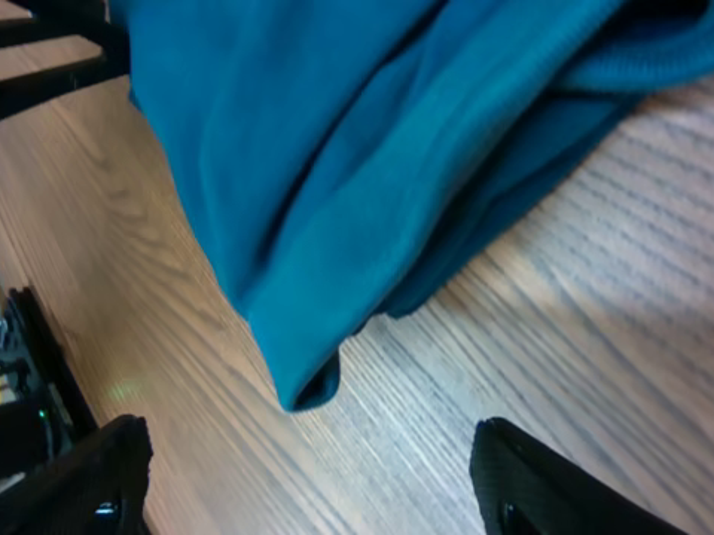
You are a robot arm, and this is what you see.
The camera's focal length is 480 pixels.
Of the two, the spot at (14, 153) and the spot at (51, 396), the farther is the spot at (14, 153).
Of the two, the spot at (6, 100) and the spot at (365, 488), the farther is the spot at (365, 488).
Of the two, the spot at (170, 112) and the spot at (533, 61), the farther is the spot at (170, 112).
The distance from the camera to the spot at (20, 474) comes out to 37.6 centimetres.
A string stretched from the spot at (365, 488) to the spot at (14, 153) would measure 49.9 centimetres.
